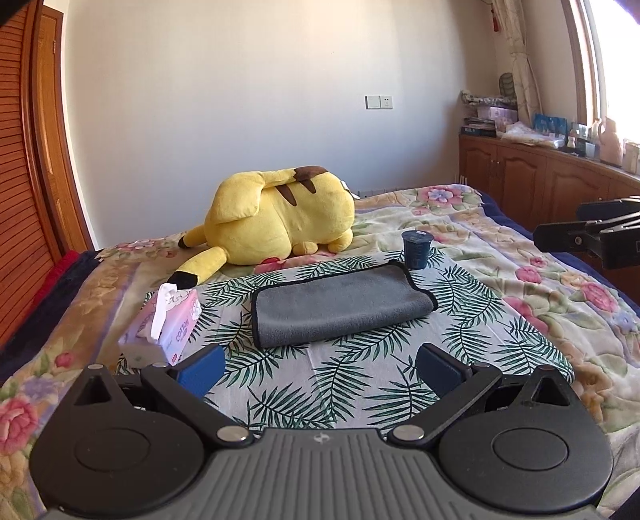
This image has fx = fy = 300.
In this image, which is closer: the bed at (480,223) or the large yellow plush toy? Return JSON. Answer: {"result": "large yellow plush toy"}
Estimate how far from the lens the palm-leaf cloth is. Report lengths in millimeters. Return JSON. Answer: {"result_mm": 359}
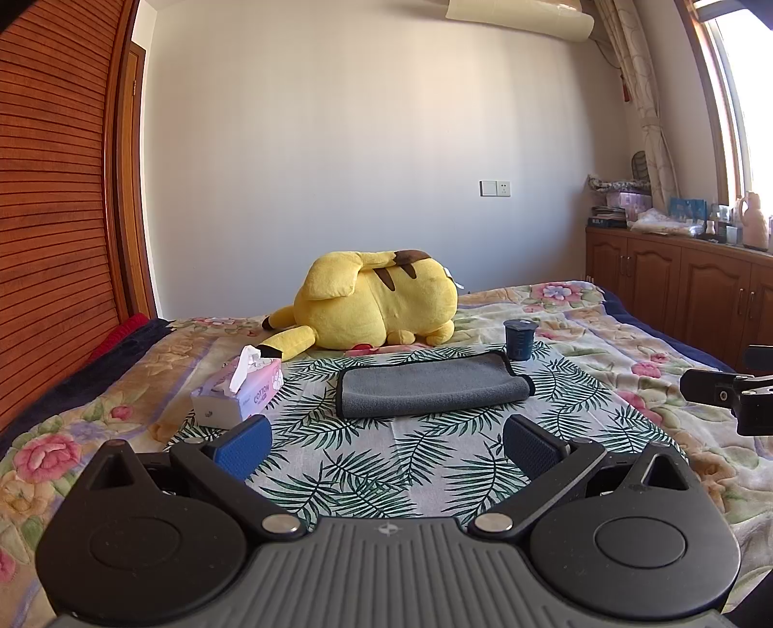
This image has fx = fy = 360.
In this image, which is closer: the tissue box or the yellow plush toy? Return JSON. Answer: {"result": "tissue box"}
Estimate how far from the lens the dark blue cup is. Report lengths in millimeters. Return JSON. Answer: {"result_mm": 638}
